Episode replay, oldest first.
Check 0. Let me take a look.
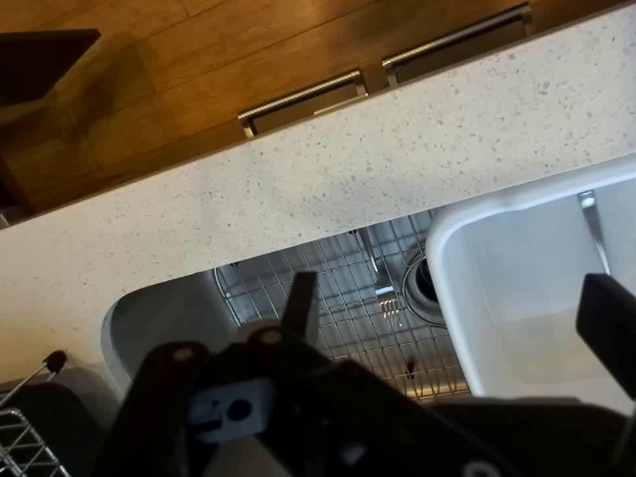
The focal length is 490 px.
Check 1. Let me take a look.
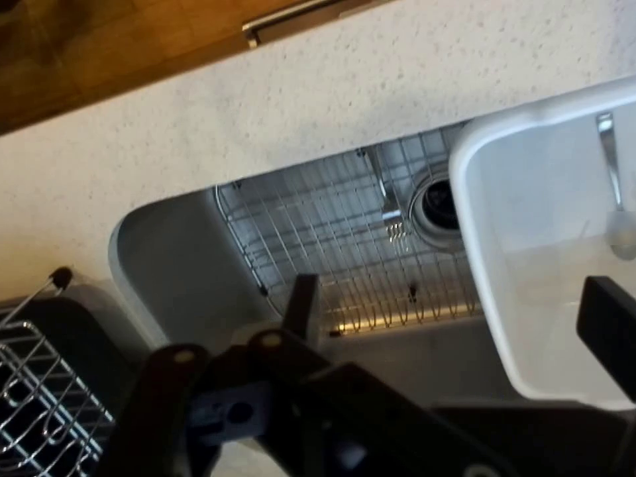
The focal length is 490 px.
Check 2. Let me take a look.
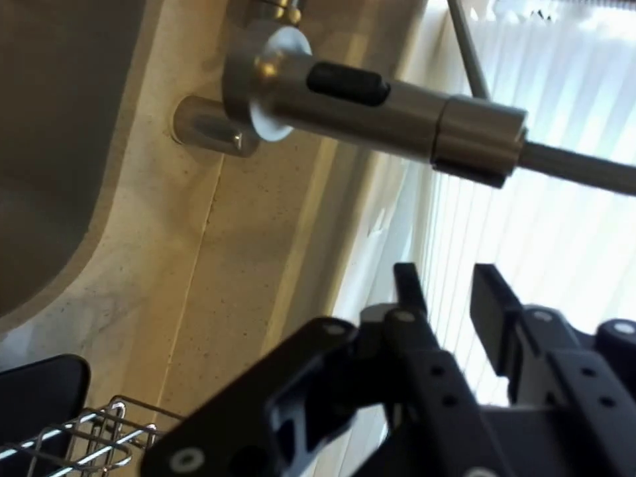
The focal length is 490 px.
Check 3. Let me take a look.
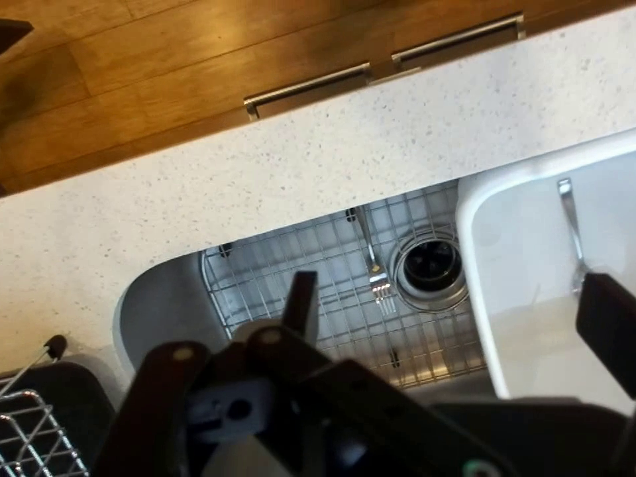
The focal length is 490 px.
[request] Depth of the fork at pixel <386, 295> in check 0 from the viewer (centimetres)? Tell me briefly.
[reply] Approximately 71.0 centimetres.
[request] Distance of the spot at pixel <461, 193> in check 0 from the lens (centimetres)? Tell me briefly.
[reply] Roughly 37.5 centimetres from the viewpoint.
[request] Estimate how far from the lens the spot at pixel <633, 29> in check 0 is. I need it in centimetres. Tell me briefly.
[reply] 30.0 centimetres from the camera.
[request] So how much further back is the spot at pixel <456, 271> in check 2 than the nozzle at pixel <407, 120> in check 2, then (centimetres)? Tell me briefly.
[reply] Close to 31.1 centimetres.
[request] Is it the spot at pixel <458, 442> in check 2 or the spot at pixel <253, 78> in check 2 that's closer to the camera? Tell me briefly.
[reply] The spot at pixel <458, 442> in check 2 is nearer the lens.
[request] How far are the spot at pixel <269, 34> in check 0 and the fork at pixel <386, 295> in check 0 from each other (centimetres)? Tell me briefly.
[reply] approx 85.0 centimetres
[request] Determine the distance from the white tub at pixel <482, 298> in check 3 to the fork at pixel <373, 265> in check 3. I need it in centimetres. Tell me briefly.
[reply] approx 22.8 centimetres
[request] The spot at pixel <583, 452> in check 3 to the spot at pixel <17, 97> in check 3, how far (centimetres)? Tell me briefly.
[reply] roughly 158.2 centimetres
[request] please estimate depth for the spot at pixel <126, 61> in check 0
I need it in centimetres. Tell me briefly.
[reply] The spot at pixel <126, 61> in check 0 sits about 139.5 centimetres away.
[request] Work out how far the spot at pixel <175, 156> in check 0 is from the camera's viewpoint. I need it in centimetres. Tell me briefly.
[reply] Maybe 147.3 centimetres.
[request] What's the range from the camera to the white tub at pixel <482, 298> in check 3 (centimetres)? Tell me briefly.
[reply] Somewhere near 51.8 centimetres.
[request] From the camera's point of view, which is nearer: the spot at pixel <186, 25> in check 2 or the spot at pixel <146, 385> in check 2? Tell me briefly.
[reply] I'd say the spot at pixel <186, 25> in check 2.
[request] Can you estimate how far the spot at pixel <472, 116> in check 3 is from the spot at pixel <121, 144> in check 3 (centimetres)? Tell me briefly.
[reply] approx 118.1 centimetres
